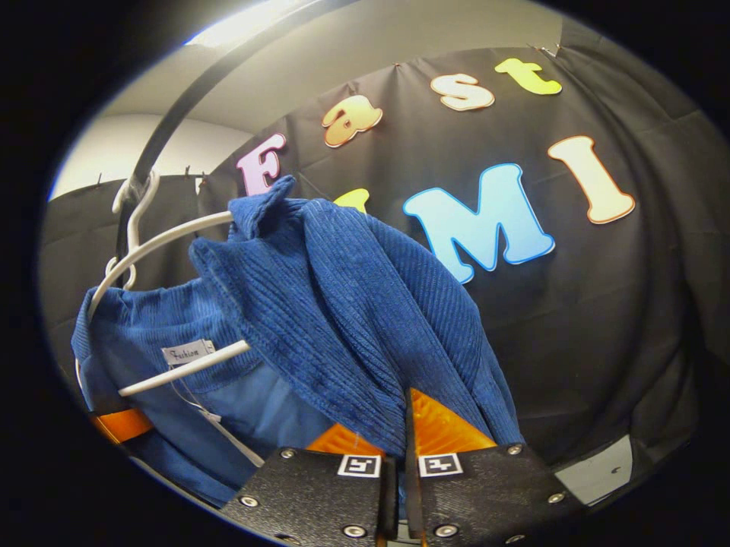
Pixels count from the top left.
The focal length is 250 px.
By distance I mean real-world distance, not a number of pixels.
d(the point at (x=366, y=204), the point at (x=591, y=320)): 74.9 centimetres
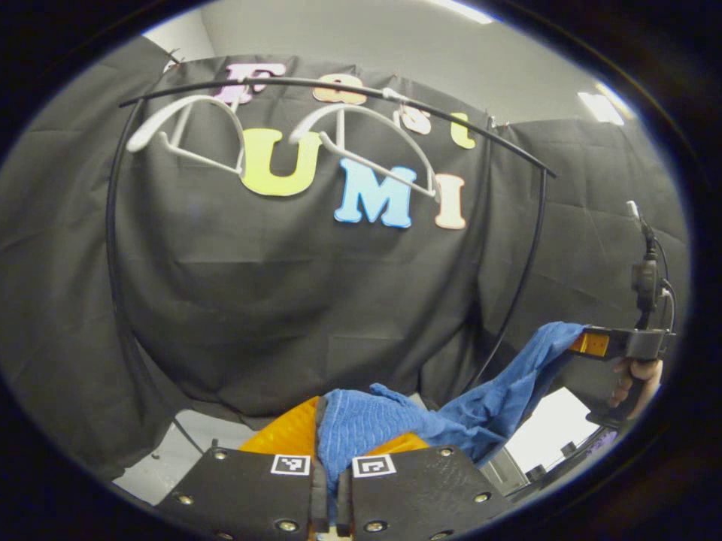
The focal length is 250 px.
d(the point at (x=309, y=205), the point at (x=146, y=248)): 63.3 centimetres
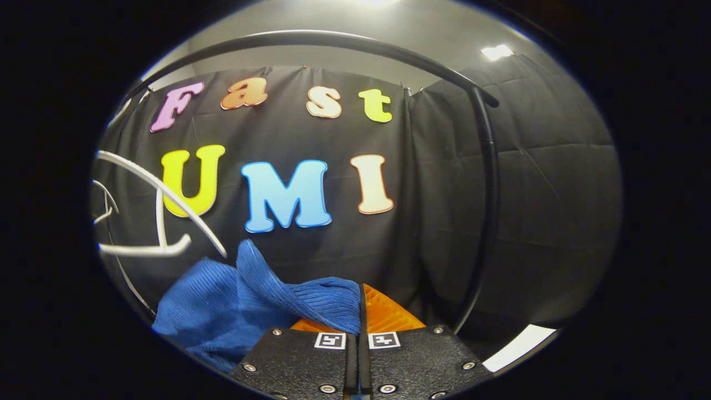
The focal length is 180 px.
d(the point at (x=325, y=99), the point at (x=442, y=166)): 68.4 centimetres
